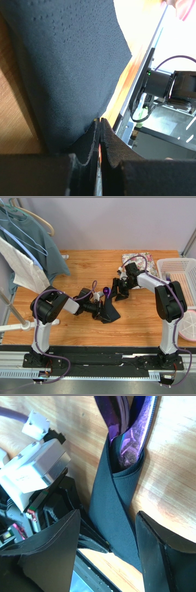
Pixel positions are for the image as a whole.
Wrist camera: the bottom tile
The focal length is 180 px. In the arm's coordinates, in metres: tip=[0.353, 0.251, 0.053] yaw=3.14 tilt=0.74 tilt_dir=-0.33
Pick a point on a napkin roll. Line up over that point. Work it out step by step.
Napkin roll: at (112, 502)
Where the gripper would land: (130, 494)
Offset right in the image ≈ -0.019 m
Offset up in the image ≈ -0.018 m
Image right, in the arm's axes = (cos(yaw), sin(yaw)) = (cos(3.14), sin(3.14)) = (-1.000, 0.002)
Image up, in the arm's axes = (-sin(yaw), cos(yaw)) = (-0.002, -1.000)
Move = offset right · image right + offset up · image up = -0.019 · (-1.000, 0.002) + (-0.018) · (-0.002, -1.000) = (0.019, 0.018) m
Target = tip + move = (0.353, 0.251) + (0.019, 0.018) = (0.372, 0.269) m
Length of the move = √(0.019² + 0.018²) = 0.026 m
Lined up before moving (within 0.02 m)? 0.026 ≥ 0.02, so no
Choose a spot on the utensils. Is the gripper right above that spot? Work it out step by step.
Utensils: at (128, 432)
Where the gripper would land: (130, 494)
Offset right in the image ≈ -0.007 m
Offset up in the image ≈ 0.058 m
Image right, in the arm's axes = (cos(yaw), sin(yaw)) = (cos(3.14), sin(3.14)) = (-1.000, 0.002)
Image up, in the arm's axes = (-sin(yaw), cos(yaw)) = (-0.002, -1.000)
Move = offset right · image right + offset up · image up = -0.007 · (-1.000, 0.002) + 0.058 · (-0.002, -1.000) = (0.007, -0.058) m
Target = tip + move = (0.353, 0.251) + (0.007, -0.058) = (0.360, 0.193) m
Length of the move = √(0.007² + (-0.058)²) = 0.058 m
Lined up (within 0.02 m)? 0.058 ≥ 0.02, so no
